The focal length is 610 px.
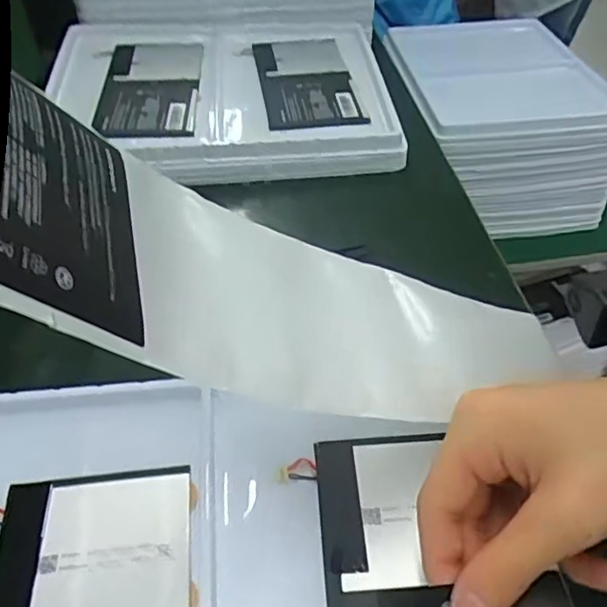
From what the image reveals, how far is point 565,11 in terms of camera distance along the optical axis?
1.370 meters

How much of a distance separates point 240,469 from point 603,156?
0.642 metres

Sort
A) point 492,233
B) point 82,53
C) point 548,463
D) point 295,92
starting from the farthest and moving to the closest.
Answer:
1. point 492,233
2. point 82,53
3. point 295,92
4. point 548,463

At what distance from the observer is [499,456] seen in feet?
0.788

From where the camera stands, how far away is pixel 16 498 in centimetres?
31.1

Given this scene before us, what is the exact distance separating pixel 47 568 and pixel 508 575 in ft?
0.675

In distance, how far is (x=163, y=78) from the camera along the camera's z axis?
1.956 feet

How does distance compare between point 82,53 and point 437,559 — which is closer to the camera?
point 437,559

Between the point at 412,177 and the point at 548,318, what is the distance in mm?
558

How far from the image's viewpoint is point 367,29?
0.682 m

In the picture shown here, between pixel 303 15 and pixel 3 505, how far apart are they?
22.63 inches

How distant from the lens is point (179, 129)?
21.35 inches

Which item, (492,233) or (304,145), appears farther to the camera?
(492,233)

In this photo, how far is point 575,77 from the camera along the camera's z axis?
861mm

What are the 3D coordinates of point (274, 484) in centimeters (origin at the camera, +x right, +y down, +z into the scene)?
(-1.5, 9.4, 31.6)

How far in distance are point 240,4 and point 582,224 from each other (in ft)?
1.693

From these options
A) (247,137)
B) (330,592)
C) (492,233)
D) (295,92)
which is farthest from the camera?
(492,233)

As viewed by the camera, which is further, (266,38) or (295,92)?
(266,38)

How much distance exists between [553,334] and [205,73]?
0.678 meters

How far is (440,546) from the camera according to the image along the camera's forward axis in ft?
0.813

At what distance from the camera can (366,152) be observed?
52.7cm

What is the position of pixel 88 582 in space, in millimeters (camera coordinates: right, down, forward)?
(-99, 128, 281)

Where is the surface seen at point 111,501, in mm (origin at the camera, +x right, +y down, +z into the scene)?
(-97, 100, 308)
